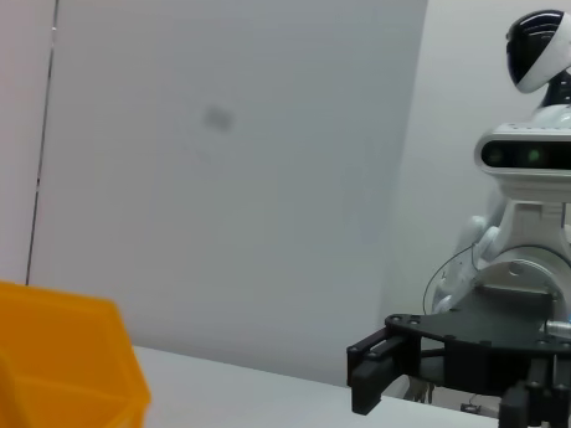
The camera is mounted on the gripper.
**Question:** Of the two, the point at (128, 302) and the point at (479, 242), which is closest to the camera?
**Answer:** Of the point at (128, 302) and the point at (479, 242), the lower depth value goes to the point at (128, 302).

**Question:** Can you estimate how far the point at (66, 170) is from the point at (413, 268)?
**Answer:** The vector from the point at (413, 268) to the point at (66, 170) has a length of 2.06 metres.

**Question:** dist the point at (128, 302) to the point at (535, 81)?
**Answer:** The point at (128, 302) and the point at (535, 81) sit about 1.47 metres from each other.

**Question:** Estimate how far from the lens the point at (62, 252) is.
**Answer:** The camera's distance to the point at (62, 252) comes out to 0.86 metres.

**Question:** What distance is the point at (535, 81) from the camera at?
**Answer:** The estimated depth of the point at (535, 81) from the camera is 2.00 metres.

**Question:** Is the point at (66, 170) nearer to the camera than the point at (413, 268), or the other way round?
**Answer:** Between the point at (413, 268) and the point at (66, 170), the one that comes first in depth is the point at (66, 170).

